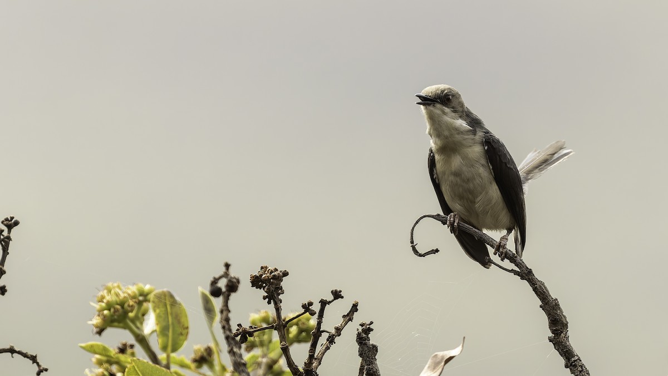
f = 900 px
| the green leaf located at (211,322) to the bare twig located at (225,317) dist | 1.5 inches. |
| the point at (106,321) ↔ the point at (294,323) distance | 3.9 inches. |
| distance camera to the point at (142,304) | 18.4 inches. |
